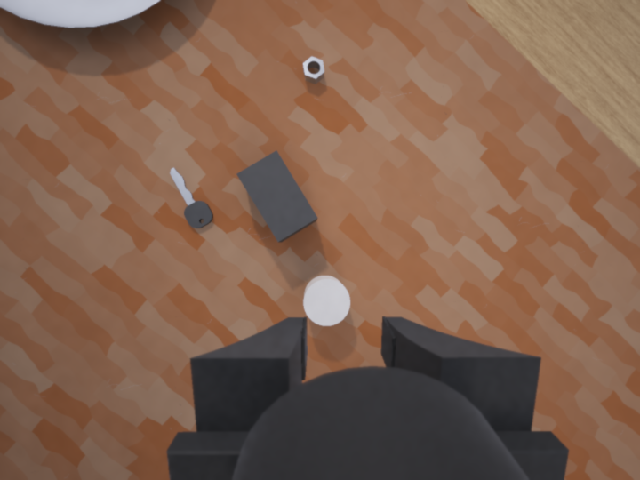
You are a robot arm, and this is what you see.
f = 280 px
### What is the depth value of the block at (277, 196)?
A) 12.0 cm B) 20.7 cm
B

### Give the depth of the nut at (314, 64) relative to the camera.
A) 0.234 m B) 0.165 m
A

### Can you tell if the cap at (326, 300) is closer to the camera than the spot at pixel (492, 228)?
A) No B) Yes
B

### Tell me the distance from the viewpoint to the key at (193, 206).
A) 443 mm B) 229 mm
B

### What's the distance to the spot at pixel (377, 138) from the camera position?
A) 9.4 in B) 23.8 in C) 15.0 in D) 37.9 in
A

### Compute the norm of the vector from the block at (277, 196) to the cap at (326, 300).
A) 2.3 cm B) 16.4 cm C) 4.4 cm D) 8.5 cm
D

